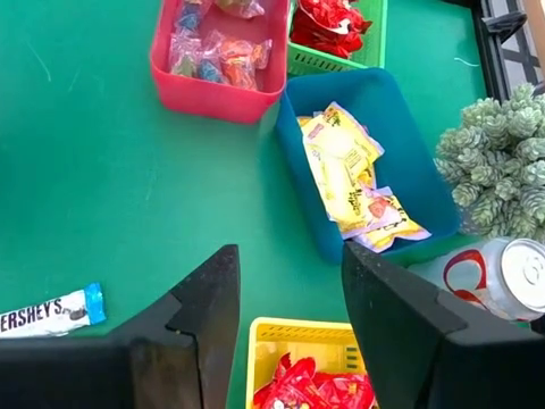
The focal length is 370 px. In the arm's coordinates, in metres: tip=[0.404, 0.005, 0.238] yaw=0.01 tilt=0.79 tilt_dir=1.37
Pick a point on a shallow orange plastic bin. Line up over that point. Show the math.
Shallow orange plastic bin: pixel (320, 340)
Where the gripper would land: (209, 330)
Offset right in the picture ≈ 0.097 m
Offset up in the picture ≈ -0.007 m
Picture right, in the arm's axes = (cos(yaw), sin(yaw)) = (cos(0.01), sin(0.01)) = (1.000, 0.010)
Picture up, in the arm's axes = (-sin(yaw), cos(yaw)) = (-0.010, 1.000)
Move = offset right × picture right + offset up × picture up = 0.097 × (1.000, 0.010) + (-0.007) × (-0.010, 1.000) = (0.097, -0.006) m
Target = tip + move = (0.404, 0.005) + (0.097, -0.006) = (0.501, -0.001) m
Distance to move = √(0.097² + (-0.006)²) = 0.097 m
Already lined up (within 0.02 m)? 0.097 ≥ 0.02, so no
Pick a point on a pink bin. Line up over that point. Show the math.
Pink bin: pixel (190, 96)
Where the gripper would land: (209, 330)
Offset right in the picture ≈ -0.035 m
Offset up in the picture ≈ 0.211 m
Picture right, in the arm's axes = (cos(yaw), sin(yaw)) = (cos(0.01), sin(0.01)) = (1.000, 0.010)
Picture up, in the arm's axes = (-sin(yaw), cos(yaw)) = (-0.010, 1.000)
Move = offset right × picture right + offset up × picture up = -0.035 × (1.000, 0.010) + 0.211 × (-0.010, 1.000) = (-0.037, 0.211) m
Target = tip + move = (0.404, 0.005) + (-0.037, 0.211) = (0.367, 0.216) m
Distance to move = √((-0.037)² + 0.211²) = 0.214 m
Already lined up (within 0.02 m)? 0.214 ≥ 0.02, so no
